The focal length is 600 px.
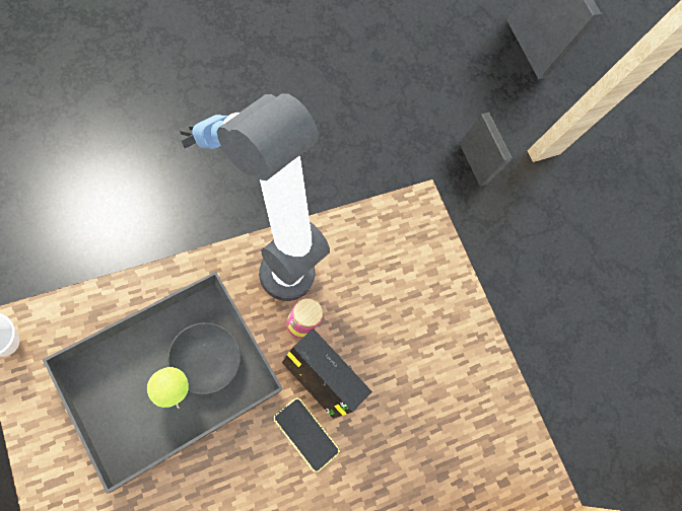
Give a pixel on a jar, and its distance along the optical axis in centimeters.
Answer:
[303,317], 127.9 centimeters

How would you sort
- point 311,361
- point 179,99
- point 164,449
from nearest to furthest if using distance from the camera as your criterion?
1. point 311,361
2. point 164,449
3. point 179,99

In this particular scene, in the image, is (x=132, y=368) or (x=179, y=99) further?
(x=179, y=99)

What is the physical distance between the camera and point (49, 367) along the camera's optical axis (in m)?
1.191

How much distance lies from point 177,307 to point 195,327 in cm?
7.2

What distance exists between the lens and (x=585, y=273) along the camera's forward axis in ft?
8.851

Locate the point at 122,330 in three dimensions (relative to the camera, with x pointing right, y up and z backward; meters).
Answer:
(-0.487, -0.166, -1.305)

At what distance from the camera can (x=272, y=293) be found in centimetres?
138.2

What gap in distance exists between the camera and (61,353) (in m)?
1.208

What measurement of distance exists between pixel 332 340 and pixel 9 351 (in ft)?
2.294

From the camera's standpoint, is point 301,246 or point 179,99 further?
point 179,99

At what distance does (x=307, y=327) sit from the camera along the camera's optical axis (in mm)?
1291

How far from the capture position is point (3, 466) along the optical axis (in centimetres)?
161.2

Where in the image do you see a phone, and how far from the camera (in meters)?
[307, 435], 1.318 meters

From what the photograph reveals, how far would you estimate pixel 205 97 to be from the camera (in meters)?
2.602

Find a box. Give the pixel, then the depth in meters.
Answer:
[326,375], 1.171 meters

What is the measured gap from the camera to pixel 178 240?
2.371 metres

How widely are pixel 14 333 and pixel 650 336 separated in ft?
8.161

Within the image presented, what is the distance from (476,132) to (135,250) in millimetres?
1521

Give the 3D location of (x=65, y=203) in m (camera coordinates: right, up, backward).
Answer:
(-1.099, 0.208, -2.327)
